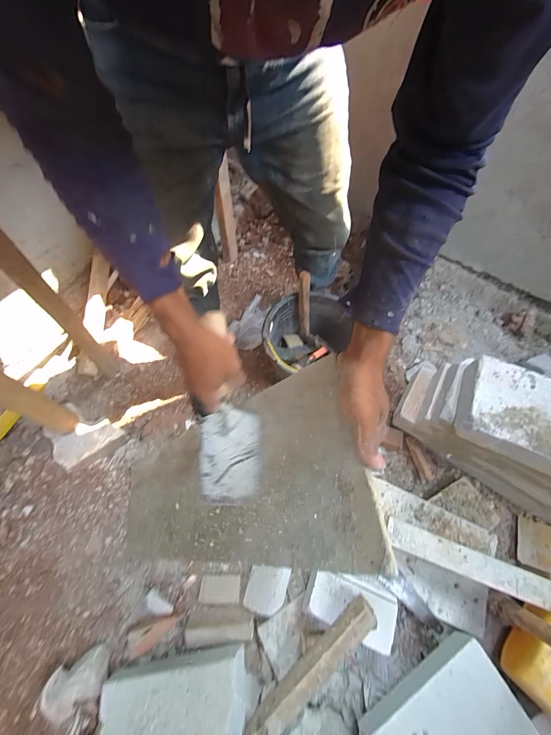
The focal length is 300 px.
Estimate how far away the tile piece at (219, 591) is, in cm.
74.1
